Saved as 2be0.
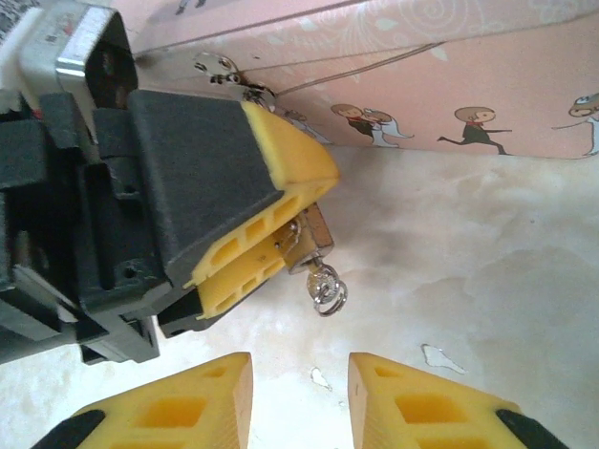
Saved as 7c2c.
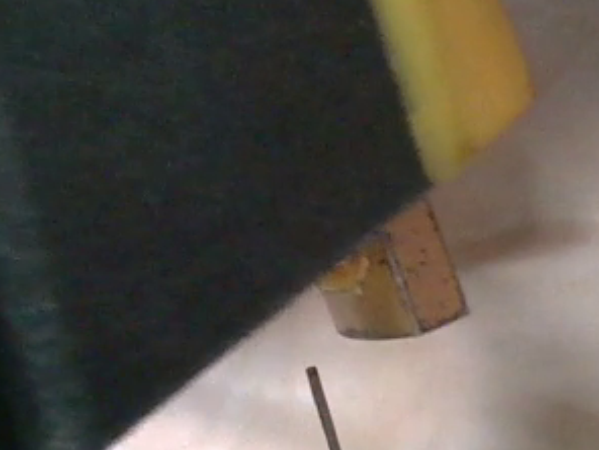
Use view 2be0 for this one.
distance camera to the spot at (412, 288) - 150 millimetres
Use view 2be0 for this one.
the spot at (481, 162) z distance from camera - 149 millimetres
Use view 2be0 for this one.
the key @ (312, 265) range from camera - 138 millimetres
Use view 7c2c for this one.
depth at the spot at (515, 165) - 121 millimetres
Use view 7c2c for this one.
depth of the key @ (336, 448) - 125 millimetres
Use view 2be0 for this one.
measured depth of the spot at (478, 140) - 140 millimetres
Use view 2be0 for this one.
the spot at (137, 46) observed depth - 171 millimetres
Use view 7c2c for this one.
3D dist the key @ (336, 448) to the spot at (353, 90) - 78 millimetres
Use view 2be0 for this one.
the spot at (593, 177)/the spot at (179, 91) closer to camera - the spot at (593, 177)
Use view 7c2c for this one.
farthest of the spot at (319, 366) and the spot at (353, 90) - the spot at (319, 366)
